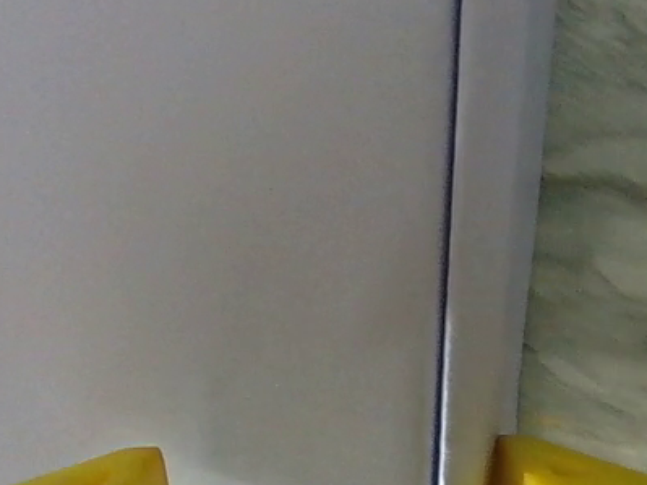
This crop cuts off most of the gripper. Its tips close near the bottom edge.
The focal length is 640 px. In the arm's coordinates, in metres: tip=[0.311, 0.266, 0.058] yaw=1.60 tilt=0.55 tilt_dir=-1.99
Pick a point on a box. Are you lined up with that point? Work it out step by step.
Box: at (197, 205)
Going straight down, the gripper lands at: (327, 469)
Error right in the image ≈ -0.022 m
Error up in the image ≈ 0.040 m
Image right, in the arm's axes = (cos(yaw), sin(yaw)) = (cos(1.60), sin(1.60)) = (-0.029, 1.000)
Image up, in the arm's axes = (-sin(yaw), cos(yaw)) = (-1.000, -0.029)
Move = error right * image right + error up * image up = -0.022 * (-0.029, 1.000) + 0.040 * (-1.000, -0.029) = (-0.039, -0.023) m
New position = tip + move = (0.311, 0.266) + (-0.039, -0.023) = (0.272, 0.243) m
Length of the move = sqrt((-0.039)^2 + (-0.023)^2) = 0.045 m
Lined up (within 0.02 m)? 0.045 >= 0.02, so no
